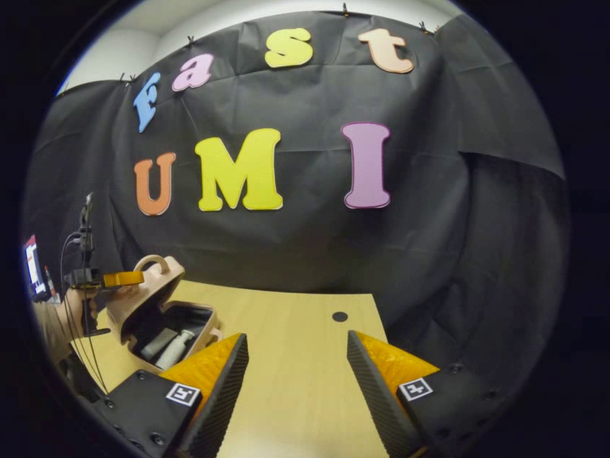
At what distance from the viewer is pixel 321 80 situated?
0.68 m

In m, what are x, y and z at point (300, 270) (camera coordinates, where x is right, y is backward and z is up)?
(-0.015, -0.860, -0.169)

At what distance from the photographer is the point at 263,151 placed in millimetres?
762

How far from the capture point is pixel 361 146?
0.72m

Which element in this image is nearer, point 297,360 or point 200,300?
point 297,360

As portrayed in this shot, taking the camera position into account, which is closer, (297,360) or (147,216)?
(297,360)

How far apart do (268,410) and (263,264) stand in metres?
0.59

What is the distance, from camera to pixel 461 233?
2.552 ft

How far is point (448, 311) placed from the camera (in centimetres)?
86.1

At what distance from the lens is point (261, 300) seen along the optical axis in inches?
32.60

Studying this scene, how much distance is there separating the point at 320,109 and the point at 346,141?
0.497 feet

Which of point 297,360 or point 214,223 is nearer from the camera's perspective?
point 297,360

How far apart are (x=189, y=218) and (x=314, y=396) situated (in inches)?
32.49

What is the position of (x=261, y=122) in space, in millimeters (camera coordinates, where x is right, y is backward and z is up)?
(-145, -740, 424)

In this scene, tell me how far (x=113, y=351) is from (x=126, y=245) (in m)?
0.72

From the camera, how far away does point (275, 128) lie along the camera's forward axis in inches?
29.11

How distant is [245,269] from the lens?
88.3 cm

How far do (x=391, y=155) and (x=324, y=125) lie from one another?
0.25m

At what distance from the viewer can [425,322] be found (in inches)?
34.70

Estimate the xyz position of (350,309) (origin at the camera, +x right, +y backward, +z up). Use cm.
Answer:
(16.5, -78.3, -31.9)

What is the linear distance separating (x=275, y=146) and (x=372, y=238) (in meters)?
0.49
